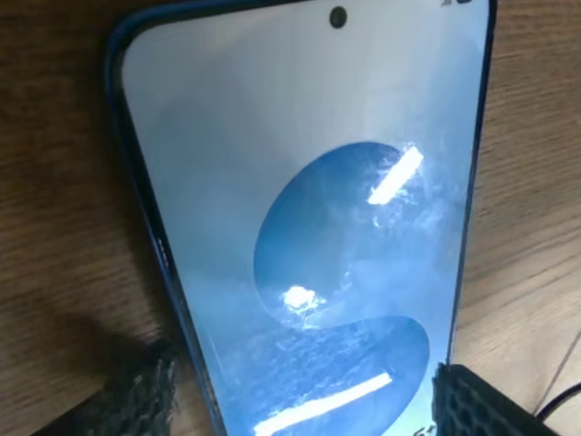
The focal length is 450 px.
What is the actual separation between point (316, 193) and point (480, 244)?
0.08 metres

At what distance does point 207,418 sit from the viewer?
10.8 centimetres

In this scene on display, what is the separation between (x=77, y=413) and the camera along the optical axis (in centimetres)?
7.3

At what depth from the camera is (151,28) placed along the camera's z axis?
6.2 cm

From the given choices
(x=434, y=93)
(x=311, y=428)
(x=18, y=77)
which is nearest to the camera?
(x=18, y=77)

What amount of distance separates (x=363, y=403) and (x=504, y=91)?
95 millimetres

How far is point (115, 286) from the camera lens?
8.5cm

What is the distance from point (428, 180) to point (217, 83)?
0.05m

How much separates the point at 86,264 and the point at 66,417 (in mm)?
25

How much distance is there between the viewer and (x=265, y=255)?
0.09 metres

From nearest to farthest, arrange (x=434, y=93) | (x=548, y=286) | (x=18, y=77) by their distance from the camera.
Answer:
1. (x=18, y=77)
2. (x=434, y=93)
3. (x=548, y=286)

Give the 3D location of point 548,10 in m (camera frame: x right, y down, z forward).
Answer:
(0.067, -0.054, 0.114)

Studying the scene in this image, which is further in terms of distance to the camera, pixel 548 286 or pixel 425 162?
pixel 548 286

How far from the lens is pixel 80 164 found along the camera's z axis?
0.243 feet

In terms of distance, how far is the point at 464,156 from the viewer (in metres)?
0.10

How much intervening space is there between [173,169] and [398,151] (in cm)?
4.5

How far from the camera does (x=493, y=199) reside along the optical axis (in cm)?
13.5

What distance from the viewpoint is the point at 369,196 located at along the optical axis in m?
0.09

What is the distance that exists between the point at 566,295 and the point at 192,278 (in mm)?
183

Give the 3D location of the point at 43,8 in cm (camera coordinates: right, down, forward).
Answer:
(-3.4, -2.9, 6.3)

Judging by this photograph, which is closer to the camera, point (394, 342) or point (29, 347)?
point (29, 347)

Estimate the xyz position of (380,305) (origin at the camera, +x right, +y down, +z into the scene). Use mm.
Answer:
(22, 22, 109)

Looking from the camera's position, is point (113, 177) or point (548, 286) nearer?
point (113, 177)
